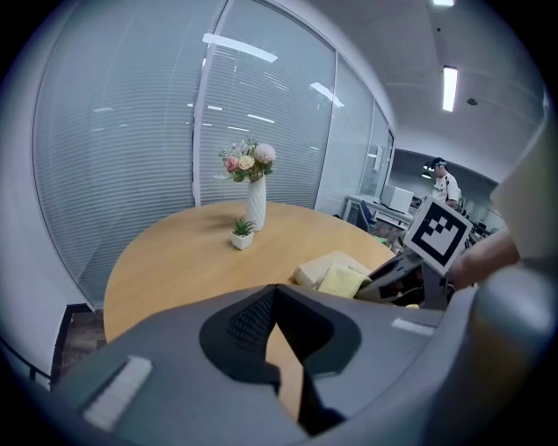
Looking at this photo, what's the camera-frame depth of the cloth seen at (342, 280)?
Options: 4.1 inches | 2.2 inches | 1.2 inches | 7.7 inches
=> 7.7 inches
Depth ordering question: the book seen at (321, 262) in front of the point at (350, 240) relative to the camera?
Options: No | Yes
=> Yes
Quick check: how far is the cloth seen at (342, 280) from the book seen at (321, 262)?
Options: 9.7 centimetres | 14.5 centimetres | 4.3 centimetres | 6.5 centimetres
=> 9.7 centimetres
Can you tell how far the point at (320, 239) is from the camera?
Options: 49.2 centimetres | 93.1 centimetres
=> 49.2 centimetres
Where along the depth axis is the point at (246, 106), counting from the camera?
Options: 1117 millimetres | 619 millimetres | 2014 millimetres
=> 619 millimetres
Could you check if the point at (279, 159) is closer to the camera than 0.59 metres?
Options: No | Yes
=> No
